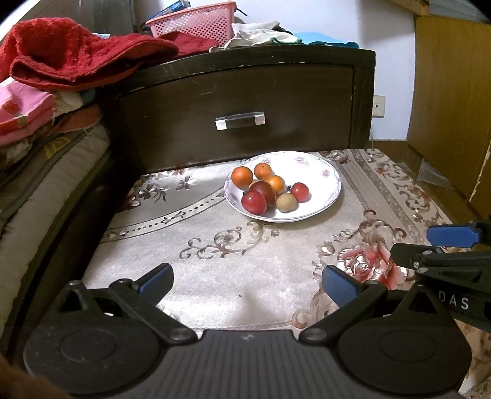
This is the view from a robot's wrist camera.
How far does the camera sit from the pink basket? 16.7 inches
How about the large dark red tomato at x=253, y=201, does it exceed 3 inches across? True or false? false
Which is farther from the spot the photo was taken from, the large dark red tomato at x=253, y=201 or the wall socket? the wall socket
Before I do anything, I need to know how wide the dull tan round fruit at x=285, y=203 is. 1.1 inches
